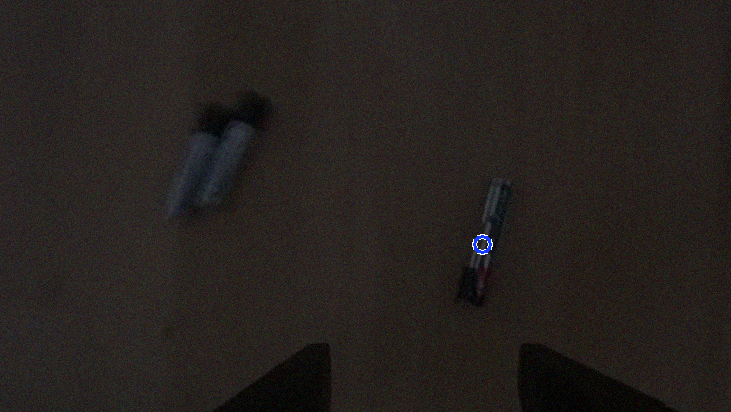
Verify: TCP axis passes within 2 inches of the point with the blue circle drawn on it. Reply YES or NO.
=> YES
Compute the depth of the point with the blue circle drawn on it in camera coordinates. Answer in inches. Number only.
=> 6.8
